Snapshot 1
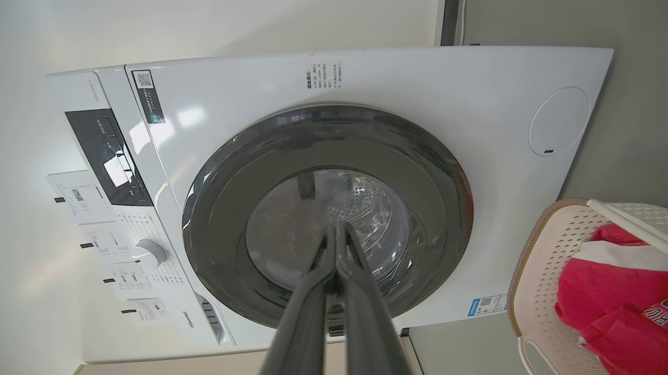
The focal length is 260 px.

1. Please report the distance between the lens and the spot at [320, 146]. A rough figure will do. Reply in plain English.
Its depth is about 309mm.
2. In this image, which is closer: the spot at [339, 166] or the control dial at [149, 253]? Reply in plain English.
The spot at [339, 166], it seems.
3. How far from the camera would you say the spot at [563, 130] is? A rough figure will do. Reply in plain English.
That's 347mm.
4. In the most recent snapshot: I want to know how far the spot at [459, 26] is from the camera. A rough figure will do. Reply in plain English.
Close to 528mm.
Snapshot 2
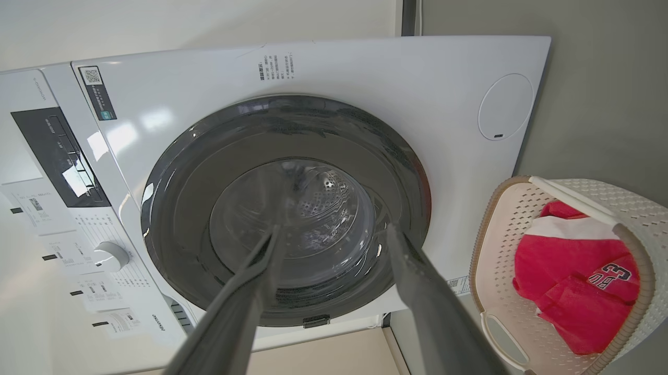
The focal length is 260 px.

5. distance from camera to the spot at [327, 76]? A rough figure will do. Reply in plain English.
Its depth is about 315mm.
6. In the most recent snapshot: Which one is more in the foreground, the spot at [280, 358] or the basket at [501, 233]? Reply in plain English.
That would be the basket at [501, 233].
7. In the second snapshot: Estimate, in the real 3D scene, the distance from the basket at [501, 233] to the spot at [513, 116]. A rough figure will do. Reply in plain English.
~181mm
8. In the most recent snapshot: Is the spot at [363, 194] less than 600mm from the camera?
yes
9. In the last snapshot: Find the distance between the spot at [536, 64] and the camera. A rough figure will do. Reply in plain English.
I'd say 343mm.
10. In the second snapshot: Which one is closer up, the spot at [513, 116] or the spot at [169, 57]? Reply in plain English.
The spot at [169, 57] sits closer.
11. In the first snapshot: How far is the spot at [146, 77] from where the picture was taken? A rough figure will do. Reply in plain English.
Roughly 296mm.
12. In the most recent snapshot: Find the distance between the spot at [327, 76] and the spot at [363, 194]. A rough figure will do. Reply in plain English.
My estimate is 181mm.
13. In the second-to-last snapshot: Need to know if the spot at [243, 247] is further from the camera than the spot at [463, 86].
yes
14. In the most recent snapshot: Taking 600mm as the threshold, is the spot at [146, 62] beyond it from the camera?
no
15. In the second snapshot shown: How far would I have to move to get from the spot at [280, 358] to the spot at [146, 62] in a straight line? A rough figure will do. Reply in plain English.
Around 1258mm.
